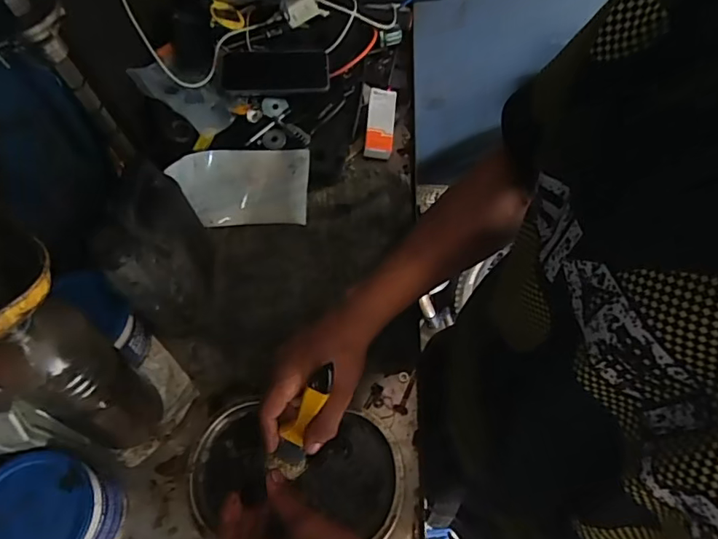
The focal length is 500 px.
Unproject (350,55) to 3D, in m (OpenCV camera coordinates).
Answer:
(-0.012, -0.313, 0.728)

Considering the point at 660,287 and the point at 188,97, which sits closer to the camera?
the point at 660,287

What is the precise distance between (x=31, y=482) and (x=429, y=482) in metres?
0.370

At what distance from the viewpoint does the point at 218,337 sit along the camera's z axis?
599mm

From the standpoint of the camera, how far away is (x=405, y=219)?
0.679 meters

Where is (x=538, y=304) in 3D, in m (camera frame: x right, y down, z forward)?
(0.116, 0.022, 0.322)

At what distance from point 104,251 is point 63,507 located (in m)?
0.228

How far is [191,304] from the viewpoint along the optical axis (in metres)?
0.553

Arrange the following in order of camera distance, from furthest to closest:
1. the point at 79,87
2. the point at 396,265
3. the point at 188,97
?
the point at 188,97
the point at 79,87
the point at 396,265

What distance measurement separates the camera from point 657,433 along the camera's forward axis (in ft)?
0.814

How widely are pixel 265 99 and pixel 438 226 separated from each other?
1.201 ft

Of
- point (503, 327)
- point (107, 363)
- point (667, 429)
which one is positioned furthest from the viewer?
point (107, 363)

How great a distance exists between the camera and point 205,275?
0.603 metres

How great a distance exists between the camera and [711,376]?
0.717ft

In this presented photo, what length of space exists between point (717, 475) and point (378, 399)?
0.392 m

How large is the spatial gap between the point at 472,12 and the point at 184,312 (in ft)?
2.365

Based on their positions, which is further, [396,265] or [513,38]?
[513,38]

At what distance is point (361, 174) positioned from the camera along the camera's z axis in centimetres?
71.9

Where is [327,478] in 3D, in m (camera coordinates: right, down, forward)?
(-0.034, 0.225, 0.536)

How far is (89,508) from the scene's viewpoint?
44.7 centimetres

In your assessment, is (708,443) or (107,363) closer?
(708,443)

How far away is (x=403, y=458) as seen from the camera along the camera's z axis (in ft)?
1.774

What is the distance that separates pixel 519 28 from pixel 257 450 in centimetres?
84.7
